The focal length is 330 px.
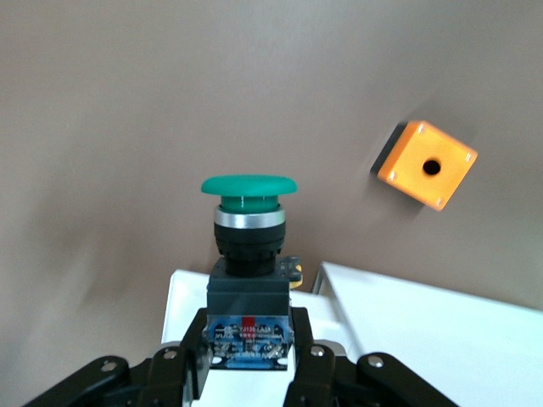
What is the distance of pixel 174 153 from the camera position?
0.419 metres

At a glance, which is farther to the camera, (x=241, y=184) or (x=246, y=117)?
(x=246, y=117)

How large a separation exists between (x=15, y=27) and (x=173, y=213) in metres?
0.280

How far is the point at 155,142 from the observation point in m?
0.415

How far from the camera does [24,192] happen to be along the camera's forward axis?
426mm

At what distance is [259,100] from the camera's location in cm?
40.5

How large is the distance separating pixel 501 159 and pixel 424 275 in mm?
185

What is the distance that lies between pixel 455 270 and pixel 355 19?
36.1 centimetres

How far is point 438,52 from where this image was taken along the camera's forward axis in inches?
15.51

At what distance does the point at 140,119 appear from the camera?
16.06 inches

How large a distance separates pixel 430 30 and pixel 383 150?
14.9 centimetres

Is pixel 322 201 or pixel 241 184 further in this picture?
pixel 322 201

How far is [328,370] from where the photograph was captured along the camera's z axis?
10.4cm

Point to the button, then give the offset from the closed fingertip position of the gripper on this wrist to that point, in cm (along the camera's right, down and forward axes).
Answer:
[249,254], offset (0.1, -4.0, -3.2)

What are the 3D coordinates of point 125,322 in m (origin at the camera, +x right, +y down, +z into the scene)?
(-0.216, 0.172, 0.475)

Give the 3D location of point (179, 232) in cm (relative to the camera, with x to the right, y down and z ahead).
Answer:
(-12.7, 3.8, 44.5)

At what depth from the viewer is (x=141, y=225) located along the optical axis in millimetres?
442

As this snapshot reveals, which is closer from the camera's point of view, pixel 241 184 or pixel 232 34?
pixel 241 184
